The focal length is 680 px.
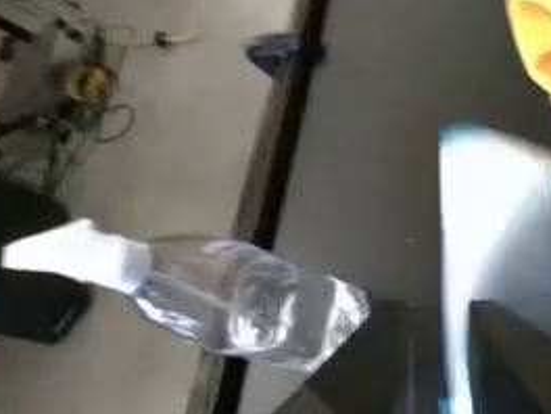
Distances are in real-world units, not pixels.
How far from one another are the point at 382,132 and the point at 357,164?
37 mm

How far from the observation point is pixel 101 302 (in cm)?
252.4

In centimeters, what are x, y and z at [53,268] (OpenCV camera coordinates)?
(-13.1, 3.7, 42.9)

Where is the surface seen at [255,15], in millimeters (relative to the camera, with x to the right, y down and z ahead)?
(-62, -681, 2451)

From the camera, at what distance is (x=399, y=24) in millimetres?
636

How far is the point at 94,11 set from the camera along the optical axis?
3.43m

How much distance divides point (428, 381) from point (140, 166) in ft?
7.43

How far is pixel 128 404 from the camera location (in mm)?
2201

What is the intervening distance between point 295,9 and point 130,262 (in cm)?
41.0

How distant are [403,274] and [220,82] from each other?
6.576ft

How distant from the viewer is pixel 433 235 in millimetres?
527

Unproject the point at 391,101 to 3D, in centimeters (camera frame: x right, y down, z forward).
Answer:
(10.7, -9.6, 61.1)

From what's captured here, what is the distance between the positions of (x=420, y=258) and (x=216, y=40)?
2.18 meters

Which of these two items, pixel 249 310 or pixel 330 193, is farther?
pixel 330 193

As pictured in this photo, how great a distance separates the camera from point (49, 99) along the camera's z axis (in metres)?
3.22

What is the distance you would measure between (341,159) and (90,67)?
2726 mm

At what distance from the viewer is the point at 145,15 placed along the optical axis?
3.05 m

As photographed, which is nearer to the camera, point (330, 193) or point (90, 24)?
point (330, 193)

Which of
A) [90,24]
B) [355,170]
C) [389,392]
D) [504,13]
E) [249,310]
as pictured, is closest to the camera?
[389,392]

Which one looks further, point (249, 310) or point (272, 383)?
point (272, 383)

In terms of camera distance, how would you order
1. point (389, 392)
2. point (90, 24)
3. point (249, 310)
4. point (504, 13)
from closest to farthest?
point (389, 392), point (249, 310), point (504, 13), point (90, 24)

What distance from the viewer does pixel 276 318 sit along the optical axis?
19.13 inches

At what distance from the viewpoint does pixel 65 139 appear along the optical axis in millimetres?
3189
